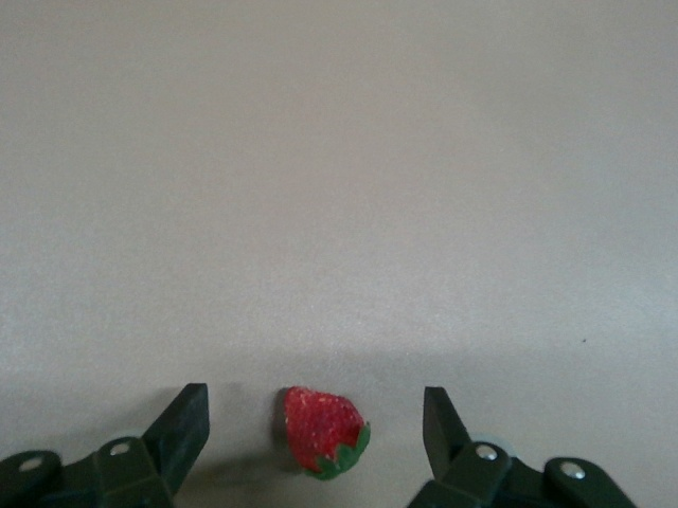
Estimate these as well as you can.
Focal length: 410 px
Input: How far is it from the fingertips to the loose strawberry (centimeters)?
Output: 1.3
